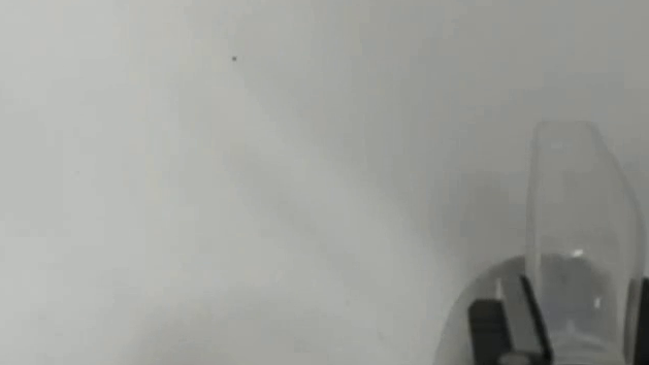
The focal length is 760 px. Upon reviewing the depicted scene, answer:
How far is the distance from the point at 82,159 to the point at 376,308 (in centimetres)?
13.4

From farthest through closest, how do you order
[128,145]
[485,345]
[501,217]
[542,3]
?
1. [128,145]
2. [501,217]
3. [542,3]
4. [485,345]

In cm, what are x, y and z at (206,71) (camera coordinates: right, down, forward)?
(-4.3, -4.1, 29.8)

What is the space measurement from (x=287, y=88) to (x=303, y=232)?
0.06 metres

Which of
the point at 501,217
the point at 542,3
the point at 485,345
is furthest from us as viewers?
the point at 501,217

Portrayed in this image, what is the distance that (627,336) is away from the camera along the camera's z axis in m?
0.16

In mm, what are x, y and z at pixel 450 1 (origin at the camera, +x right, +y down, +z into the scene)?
(44, -62, 262)

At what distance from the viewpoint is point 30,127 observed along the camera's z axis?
0.33 metres

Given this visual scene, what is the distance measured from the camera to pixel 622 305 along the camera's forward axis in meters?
0.17

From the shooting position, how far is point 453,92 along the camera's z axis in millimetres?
272

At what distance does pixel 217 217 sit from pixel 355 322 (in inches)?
2.80

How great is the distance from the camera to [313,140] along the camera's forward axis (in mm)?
295

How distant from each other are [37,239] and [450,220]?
0.18 m

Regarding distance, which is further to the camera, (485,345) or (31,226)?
(31,226)

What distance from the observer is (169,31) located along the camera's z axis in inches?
11.71

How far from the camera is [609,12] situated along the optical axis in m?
0.25

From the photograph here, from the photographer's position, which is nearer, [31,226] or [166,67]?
[166,67]

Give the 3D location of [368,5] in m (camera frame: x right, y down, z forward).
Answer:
(0.016, -0.062, 0.271)

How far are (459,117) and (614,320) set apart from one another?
0.12 meters

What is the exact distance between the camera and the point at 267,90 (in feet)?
0.96

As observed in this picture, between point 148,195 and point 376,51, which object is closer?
point 376,51

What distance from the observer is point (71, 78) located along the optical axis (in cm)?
31.6

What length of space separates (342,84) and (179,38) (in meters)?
0.06
